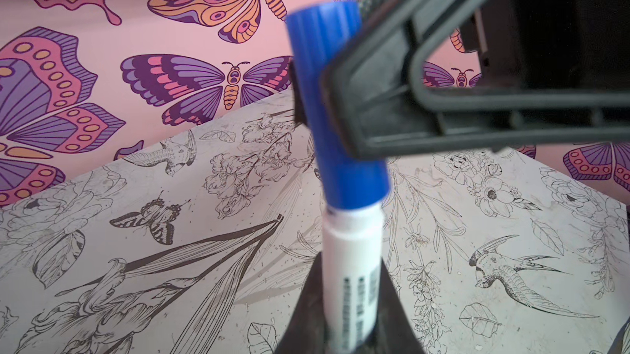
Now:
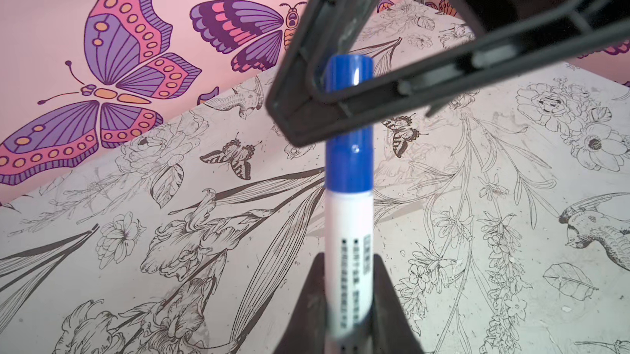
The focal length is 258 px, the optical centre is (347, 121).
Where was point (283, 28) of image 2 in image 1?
[224, 84]
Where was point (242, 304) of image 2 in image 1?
out of view
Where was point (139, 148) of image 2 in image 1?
[24, 213]
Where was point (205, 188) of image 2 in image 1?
[113, 258]
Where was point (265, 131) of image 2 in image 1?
[194, 188]
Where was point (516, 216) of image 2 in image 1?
[436, 263]
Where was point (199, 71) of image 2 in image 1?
[123, 123]
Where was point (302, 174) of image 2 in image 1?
[234, 234]
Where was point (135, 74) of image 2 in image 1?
[38, 125]
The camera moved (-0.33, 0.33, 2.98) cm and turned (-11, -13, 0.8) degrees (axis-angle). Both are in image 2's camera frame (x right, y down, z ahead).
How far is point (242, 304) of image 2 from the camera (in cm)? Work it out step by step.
Match in image 1: out of view, so can't triangulate
Depth ≈ 27.6 cm
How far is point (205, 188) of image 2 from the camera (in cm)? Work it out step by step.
Match in image 1: (113, 258)
Lens distortion: small, but non-square pixels can throw off triangulation
Depth ≈ 37.1 cm
